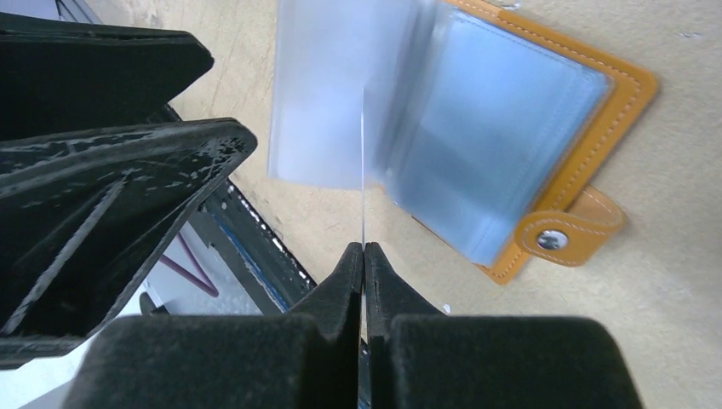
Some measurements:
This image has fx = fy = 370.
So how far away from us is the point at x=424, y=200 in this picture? 18.3 centimeters
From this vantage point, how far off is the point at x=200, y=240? 44.6 centimeters
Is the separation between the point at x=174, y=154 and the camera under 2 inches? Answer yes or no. no
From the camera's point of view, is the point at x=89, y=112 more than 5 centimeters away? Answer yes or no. yes
